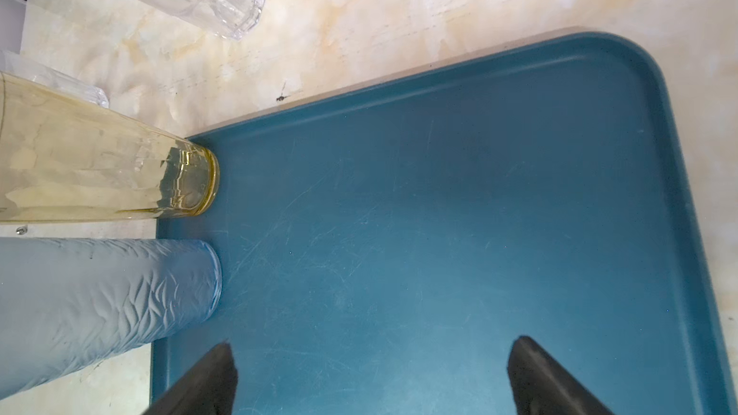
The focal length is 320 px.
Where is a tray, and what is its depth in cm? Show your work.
Position in the image: (456, 208)
Edges: (218, 253), (702, 252)
Size in the image = sqrt((702 - 218)**2 + (253 - 252)**2) = 484 px
True size ~ 31.6 cm
Distance = focal length * true size / size in the image = 320 * 31.6 / 484 = 20.9 cm
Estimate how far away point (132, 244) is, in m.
0.231
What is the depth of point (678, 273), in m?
0.154
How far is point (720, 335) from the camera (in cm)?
14.1
